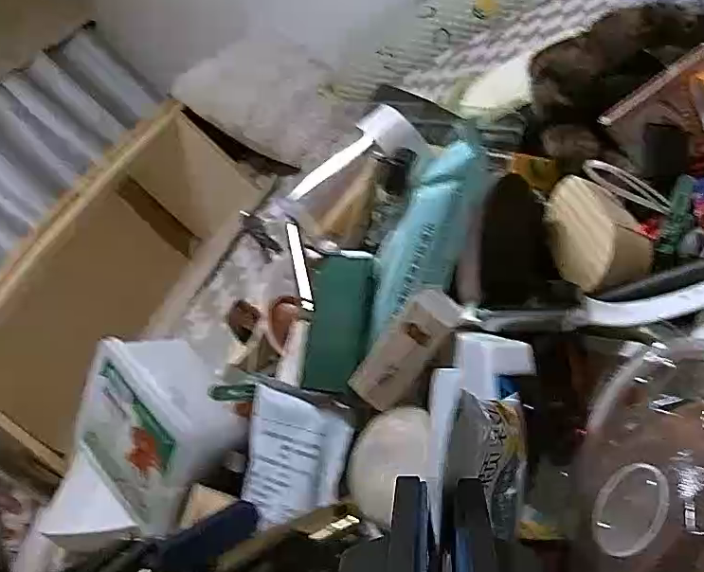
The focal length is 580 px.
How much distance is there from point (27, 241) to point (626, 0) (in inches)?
33.99

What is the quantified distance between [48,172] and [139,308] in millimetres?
395

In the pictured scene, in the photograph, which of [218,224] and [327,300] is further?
[218,224]

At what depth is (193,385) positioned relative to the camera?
1.120 ft

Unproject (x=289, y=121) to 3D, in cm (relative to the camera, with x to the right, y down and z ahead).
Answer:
(-12.9, -32.7, 113.5)

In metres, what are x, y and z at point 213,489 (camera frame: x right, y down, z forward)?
(-0.082, 0.115, 0.318)

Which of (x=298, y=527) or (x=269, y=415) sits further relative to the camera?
(x=269, y=415)

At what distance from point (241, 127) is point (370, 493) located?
101.6 centimetres

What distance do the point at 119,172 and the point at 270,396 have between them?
864 mm

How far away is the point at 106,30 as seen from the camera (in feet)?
4.70

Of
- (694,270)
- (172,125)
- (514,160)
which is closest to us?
(694,270)

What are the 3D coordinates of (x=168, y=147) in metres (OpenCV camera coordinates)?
(-0.394, -0.297, 1.182)

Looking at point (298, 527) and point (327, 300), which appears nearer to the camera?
point (298, 527)

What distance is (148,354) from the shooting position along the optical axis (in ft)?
1.13

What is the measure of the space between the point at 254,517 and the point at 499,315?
0.14 m

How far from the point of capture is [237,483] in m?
0.32

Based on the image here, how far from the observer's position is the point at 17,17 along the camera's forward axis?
48.12 inches

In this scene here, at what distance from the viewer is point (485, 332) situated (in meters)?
0.22

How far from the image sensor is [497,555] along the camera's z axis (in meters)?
0.09

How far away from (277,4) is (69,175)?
24.14 inches

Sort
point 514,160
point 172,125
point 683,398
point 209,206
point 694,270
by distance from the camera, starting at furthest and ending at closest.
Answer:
1. point 209,206
2. point 172,125
3. point 514,160
4. point 694,270
5. point 683,398

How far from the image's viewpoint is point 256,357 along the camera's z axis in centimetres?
34.5

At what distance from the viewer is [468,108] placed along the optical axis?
0.43m
